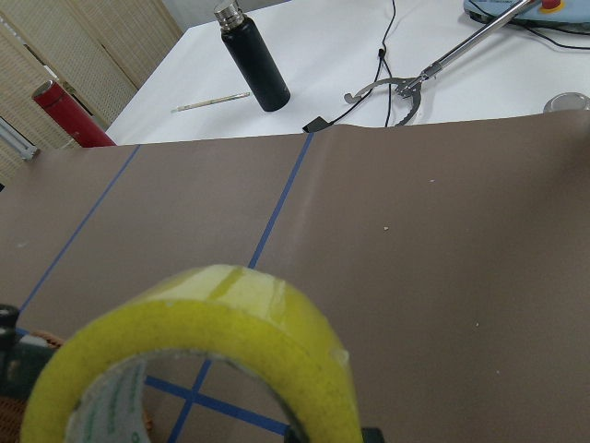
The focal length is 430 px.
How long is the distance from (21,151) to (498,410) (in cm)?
118.1

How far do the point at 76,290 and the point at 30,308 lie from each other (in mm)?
93

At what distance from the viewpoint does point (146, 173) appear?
2.591 ft

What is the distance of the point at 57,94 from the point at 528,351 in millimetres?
993

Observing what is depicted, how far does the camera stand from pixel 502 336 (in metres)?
0.36

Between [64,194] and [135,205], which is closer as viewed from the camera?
[135,205]

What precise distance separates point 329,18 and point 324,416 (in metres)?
1.11

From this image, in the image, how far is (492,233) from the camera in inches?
16.64

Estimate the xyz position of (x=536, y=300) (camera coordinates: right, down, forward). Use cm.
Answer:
(20.9, 7.0, 36.7)

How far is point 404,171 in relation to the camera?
524 millimetres

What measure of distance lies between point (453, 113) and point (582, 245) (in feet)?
1.22

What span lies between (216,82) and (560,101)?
80.9cm

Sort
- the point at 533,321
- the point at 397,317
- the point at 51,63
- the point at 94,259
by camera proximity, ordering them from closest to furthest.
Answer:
the point at 533,321, the point at 397,317, the point at 94,259, the point at 51,63

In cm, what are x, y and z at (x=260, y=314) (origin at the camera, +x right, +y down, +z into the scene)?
(-1.2, 3.2, 14.4)

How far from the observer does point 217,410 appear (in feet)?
1.42

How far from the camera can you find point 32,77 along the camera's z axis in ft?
4.31

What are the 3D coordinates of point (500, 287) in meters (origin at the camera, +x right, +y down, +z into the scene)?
(0.187, 0.062, 0.388)

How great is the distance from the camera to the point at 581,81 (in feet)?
2.07

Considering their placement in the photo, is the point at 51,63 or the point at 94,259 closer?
the point at 94,259

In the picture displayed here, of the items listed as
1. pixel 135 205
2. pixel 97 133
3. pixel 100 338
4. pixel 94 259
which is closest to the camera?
pixel 100 338

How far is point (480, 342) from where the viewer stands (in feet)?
1.20

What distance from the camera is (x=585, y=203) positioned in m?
0.40

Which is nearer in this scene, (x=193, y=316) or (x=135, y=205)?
(x=193, y=316)
